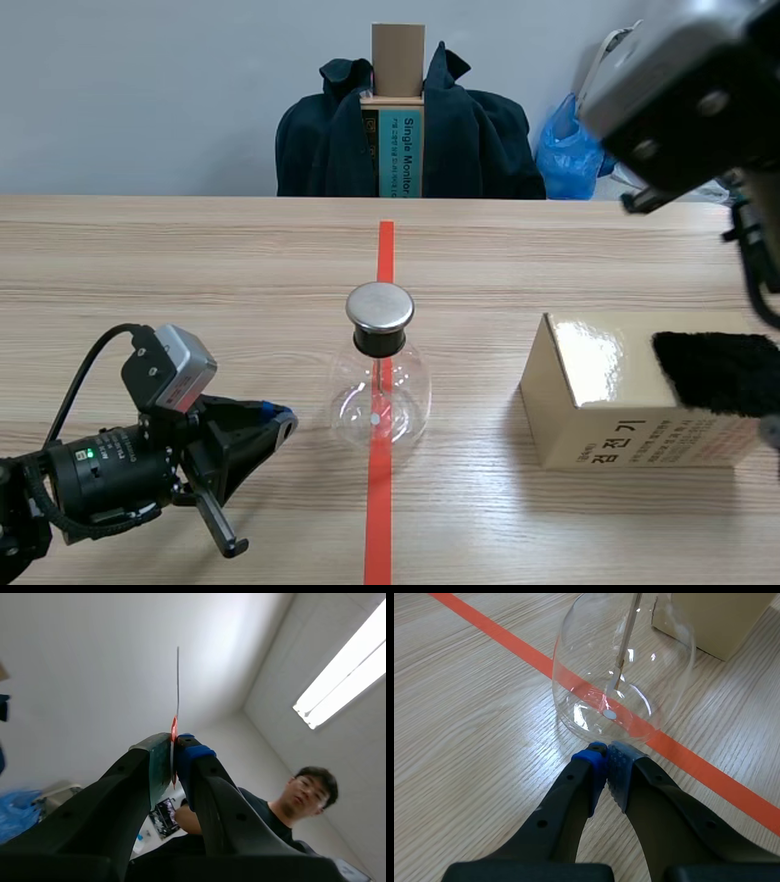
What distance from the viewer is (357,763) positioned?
5.285ft

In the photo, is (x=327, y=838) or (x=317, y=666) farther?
(x=327, y=838)

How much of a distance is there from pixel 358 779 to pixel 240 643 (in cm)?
128.6

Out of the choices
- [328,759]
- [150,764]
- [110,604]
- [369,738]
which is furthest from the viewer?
[328,759]

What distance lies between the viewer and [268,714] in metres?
2.286

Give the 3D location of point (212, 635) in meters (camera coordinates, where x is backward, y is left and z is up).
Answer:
(-1.377, -0.092, 0.587)

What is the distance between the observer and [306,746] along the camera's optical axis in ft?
6.635

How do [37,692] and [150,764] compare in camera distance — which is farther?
[37,692]

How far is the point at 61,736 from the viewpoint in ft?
4.824

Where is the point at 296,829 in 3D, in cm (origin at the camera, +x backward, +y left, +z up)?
(-217.6, -92.0, -87.5)

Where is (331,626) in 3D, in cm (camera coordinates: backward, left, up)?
(-128.3, -74.4, 60.9)

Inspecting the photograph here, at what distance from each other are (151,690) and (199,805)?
59.47 inches

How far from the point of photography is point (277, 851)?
0.182 ft

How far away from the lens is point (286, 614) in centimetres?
150.7

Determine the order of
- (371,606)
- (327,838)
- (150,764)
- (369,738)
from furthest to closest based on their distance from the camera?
(327,838)
(369,738)
(371,606)
(150,764)

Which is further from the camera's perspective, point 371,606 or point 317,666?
point 317,666

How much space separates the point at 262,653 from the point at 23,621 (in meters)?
1.509

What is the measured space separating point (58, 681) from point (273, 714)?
1771 mm

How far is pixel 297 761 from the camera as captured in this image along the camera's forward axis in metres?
2.260

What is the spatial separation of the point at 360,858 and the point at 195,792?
2739 mm

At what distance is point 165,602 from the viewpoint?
1.045m

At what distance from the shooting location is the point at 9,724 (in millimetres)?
1191

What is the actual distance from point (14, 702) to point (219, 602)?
1109 millimetres
